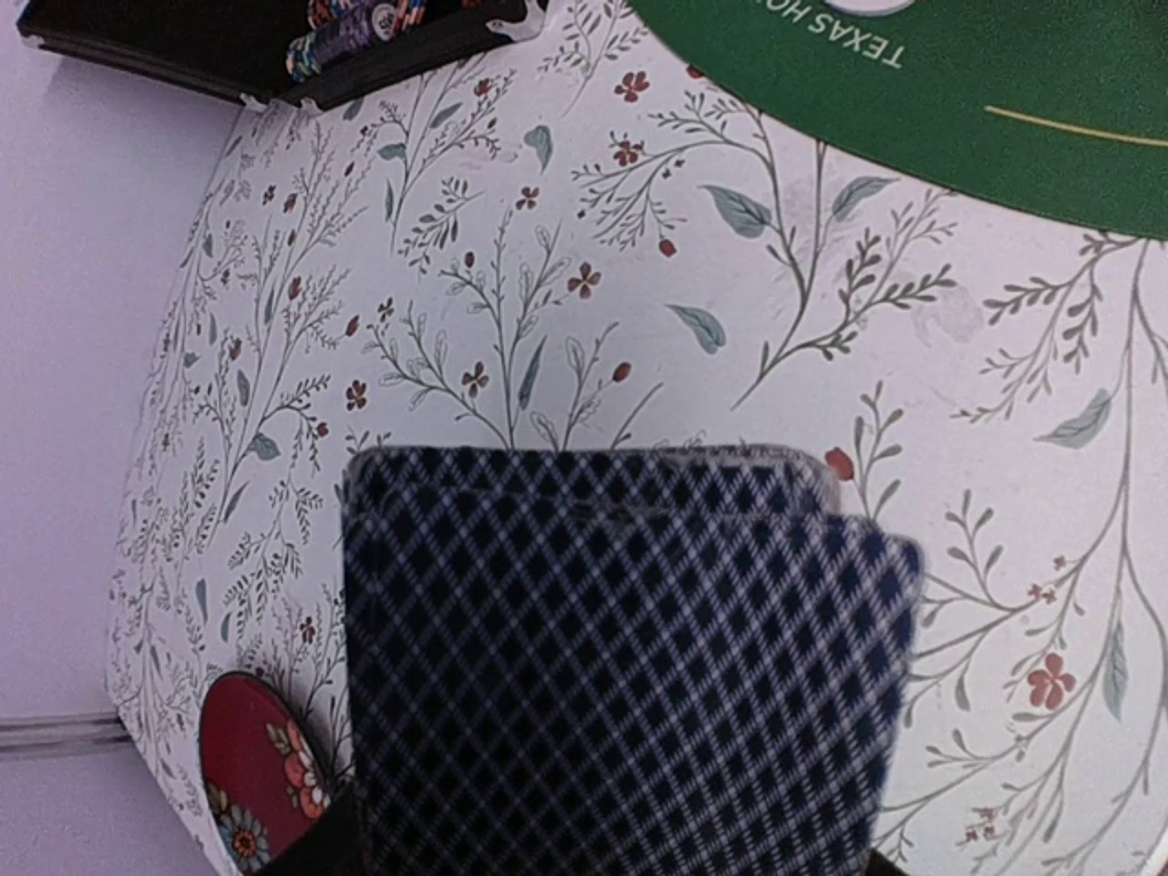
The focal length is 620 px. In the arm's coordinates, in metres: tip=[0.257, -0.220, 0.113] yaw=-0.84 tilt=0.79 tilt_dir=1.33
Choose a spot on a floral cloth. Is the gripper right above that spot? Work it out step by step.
Floral cloth: at (544, 245)
Spot straight below the gripper: (750, 644)
Error right in the picture ≈ -0.079 m
Error up in the picture ≈ 0.155 m
Picture right, in the arm's axes = (cos(yaw), sin(yaw)) = (cos(-0.84), sin(-0.84)) = (0.667, -0.745)
Picture up, in the arm's axes = (-sin(yaw), cos(yaw)) = (0.745, 0.667)
Move = error right × picture right + error up × picture up = -0.079 × (0.667, -0.745) + 0.155 × (0.745, 0.667) = (0.063, 0.162) m
Goal = tip + move = (0.257, -0.220) + (0.063, 0.162) = (0.320, -0.058) m
Distance to move = √(0.063² + 0.162²) = 0.174 m
Lined up (within 0.02 m)? 0.174 ≥ 0.02, so no
